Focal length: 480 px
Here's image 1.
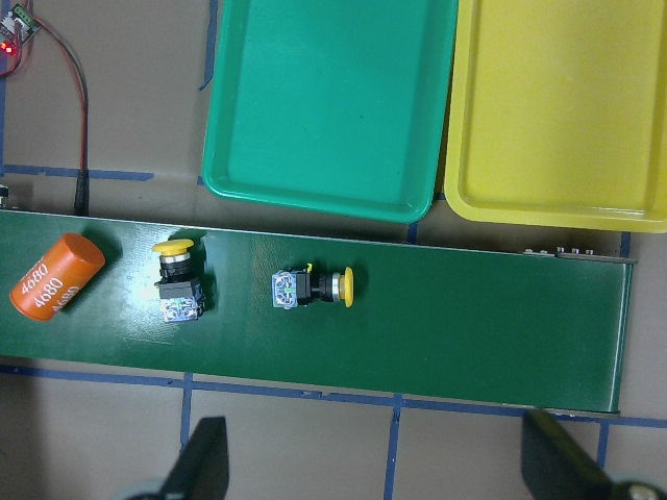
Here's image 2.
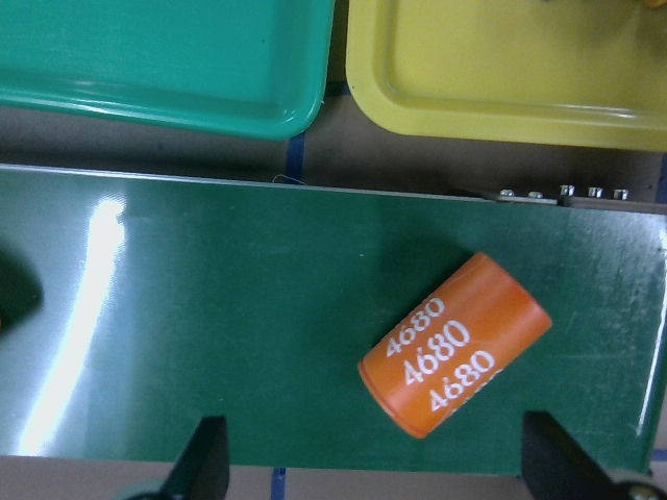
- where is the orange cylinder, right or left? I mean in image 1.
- Left
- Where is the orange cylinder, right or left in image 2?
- Right
